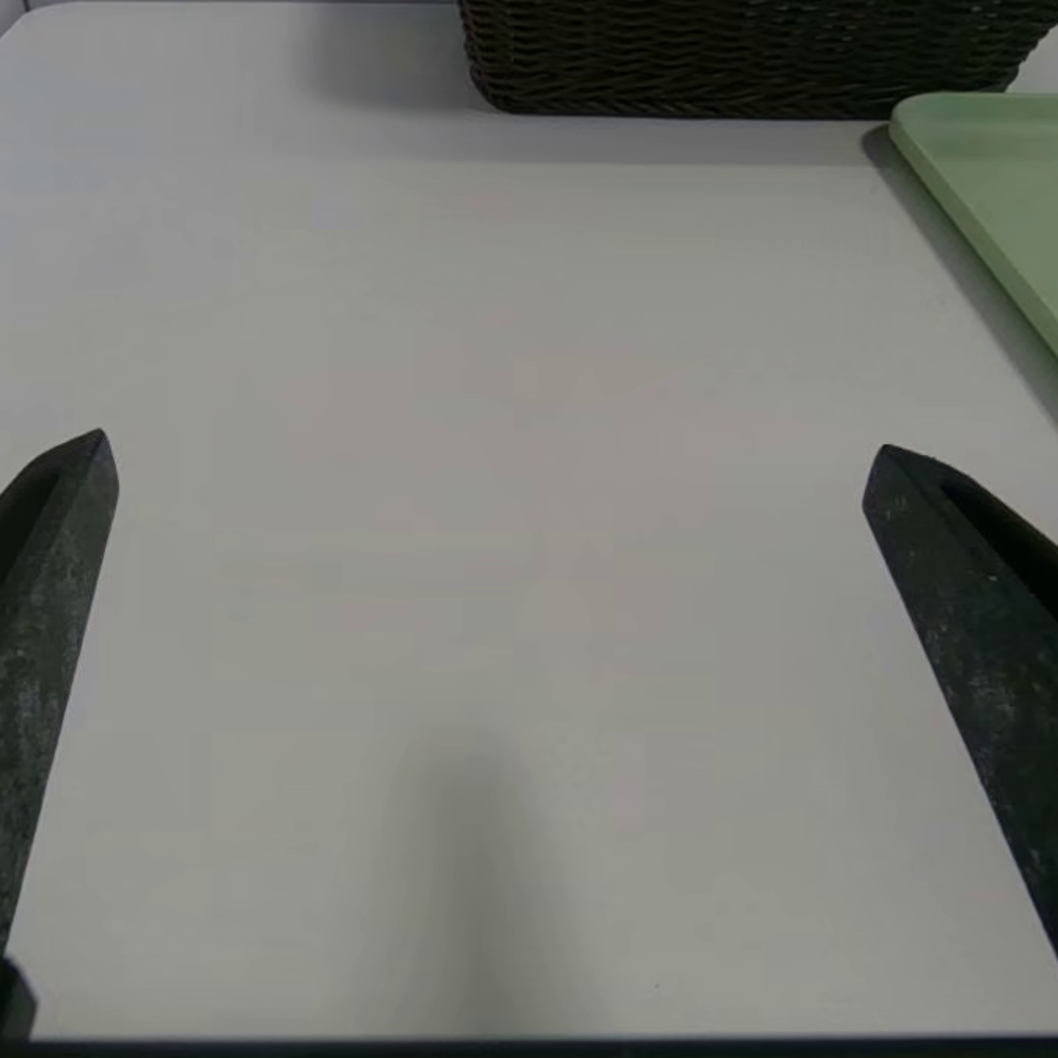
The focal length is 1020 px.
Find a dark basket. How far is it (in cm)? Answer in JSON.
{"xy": [807, 24], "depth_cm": 40.8}
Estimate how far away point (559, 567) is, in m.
0.247
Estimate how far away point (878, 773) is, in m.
0.204
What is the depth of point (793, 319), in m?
0.328
